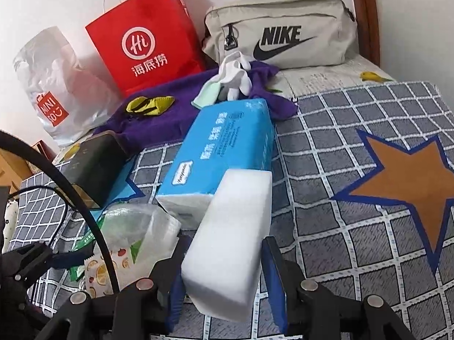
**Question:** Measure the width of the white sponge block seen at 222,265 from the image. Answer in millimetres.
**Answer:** About 31mm.

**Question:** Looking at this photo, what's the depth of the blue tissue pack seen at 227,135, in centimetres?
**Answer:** Around 21.8cm.

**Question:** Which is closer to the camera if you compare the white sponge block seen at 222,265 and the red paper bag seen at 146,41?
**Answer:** The white sponge block is the nearer one.

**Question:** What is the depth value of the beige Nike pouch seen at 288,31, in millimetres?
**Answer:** I'd say 380mm.

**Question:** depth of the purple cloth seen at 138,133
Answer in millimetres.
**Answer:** I'd estimate 346mm.

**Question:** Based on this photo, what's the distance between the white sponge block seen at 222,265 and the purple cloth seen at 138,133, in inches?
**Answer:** Around 12.5in.

